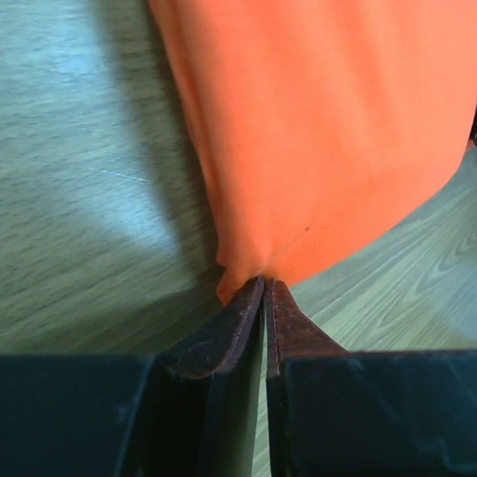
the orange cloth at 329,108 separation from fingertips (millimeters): 72
